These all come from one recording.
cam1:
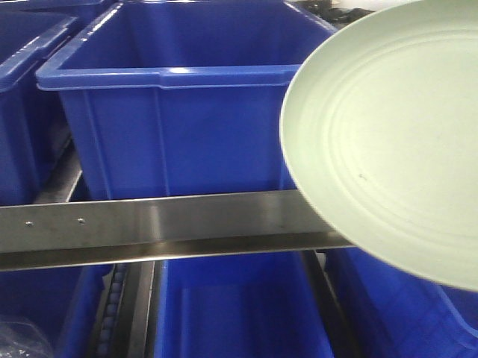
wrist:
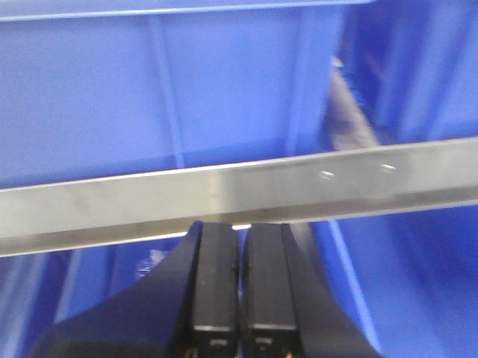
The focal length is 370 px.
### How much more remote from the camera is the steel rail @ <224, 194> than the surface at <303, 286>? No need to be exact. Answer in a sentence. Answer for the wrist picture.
It's 26 centimeters deeper.

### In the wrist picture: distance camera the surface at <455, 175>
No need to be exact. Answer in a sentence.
I'd say 36 centimeters.

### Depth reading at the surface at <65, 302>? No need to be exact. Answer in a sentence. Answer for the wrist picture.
The depth is 68 centimeters.

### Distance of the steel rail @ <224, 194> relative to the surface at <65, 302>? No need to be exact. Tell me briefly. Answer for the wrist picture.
Roughly 51 centimeters in a straight line.

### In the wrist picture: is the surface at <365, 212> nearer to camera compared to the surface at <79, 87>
no

